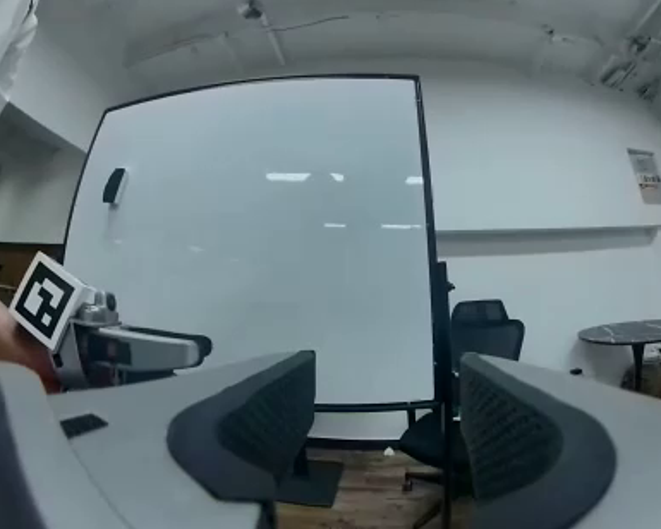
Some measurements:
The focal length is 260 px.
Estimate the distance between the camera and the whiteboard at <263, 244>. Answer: 63.9 centimetres
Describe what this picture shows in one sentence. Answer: A wide-angle view past the jaws of a gripper shows a large, blank whiteboard with a dark frame in a white-walled room, with a black office chair and a round table to the right and a device carrying a black-and-white square marker on the left.
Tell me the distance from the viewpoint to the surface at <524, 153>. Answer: 152.2 centimetres
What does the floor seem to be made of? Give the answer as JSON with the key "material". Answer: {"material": "wood"}
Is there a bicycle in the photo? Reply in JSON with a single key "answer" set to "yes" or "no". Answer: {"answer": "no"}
